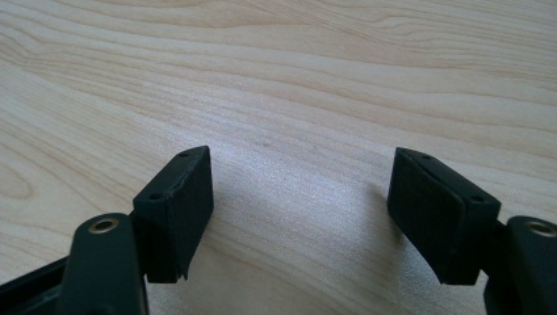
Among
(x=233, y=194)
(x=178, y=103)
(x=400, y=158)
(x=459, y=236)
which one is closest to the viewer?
(x=459, y=236)

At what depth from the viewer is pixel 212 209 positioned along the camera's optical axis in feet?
0.335

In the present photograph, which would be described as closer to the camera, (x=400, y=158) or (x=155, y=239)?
(x=155, y=239)

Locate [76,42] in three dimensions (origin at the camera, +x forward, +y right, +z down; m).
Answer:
(0.146, -0.104, -0.059)

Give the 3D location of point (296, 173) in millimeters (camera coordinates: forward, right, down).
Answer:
(111, 7, 6)

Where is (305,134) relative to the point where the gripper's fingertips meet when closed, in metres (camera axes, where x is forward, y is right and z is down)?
(0.007, 0.003, -0.016)

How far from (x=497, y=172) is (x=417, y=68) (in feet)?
0.193

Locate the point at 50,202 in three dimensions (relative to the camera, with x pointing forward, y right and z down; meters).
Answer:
(0.105, -0.084, 0.017)

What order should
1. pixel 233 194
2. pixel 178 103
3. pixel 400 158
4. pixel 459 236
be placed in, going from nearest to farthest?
pixel 459 236 < pixel 400 158 < pixel 233 194 < pixel 178 103

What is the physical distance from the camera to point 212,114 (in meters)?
0.124

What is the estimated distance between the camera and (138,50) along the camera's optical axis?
144 millimetres

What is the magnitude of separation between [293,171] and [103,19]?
138 mm

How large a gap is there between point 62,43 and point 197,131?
0.310 ft

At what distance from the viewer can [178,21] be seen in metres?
0.154

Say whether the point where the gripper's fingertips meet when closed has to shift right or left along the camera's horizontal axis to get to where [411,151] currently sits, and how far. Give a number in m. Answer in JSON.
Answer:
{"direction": "right", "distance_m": 0.031}

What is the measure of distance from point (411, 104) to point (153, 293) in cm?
12.6

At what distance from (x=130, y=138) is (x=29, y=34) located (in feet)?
0.310

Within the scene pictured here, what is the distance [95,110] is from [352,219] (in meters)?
0.118

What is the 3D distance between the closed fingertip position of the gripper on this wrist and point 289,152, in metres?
0.010

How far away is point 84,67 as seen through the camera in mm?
138

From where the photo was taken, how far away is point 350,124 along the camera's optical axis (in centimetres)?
12.2

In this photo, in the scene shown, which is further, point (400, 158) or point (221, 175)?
point (221, 175)

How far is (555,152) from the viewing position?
116mm

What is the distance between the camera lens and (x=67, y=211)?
0.103 m

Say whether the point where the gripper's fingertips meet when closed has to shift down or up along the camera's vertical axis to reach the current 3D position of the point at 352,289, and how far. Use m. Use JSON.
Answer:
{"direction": "down", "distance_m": 0.036}

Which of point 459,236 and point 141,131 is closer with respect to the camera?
point 459,236

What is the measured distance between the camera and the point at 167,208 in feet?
0.200
